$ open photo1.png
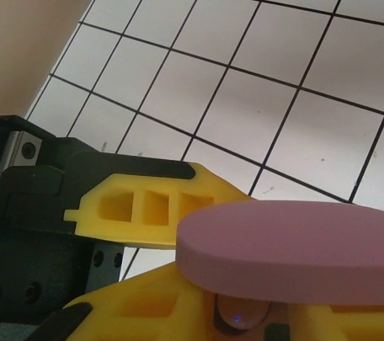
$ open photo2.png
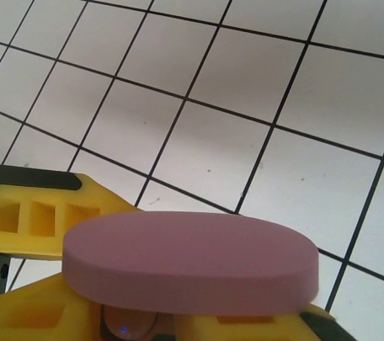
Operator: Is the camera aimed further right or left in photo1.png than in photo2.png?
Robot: left
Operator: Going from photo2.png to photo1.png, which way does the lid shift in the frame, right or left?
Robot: right
